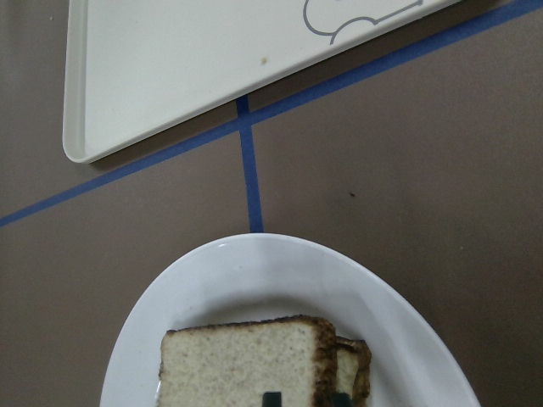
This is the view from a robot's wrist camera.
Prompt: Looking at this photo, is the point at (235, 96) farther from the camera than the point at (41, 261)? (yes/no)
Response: No

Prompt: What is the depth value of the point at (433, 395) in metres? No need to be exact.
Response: Around 0.16 m.

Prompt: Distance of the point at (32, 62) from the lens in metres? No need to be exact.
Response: The depth is 0.46 m.

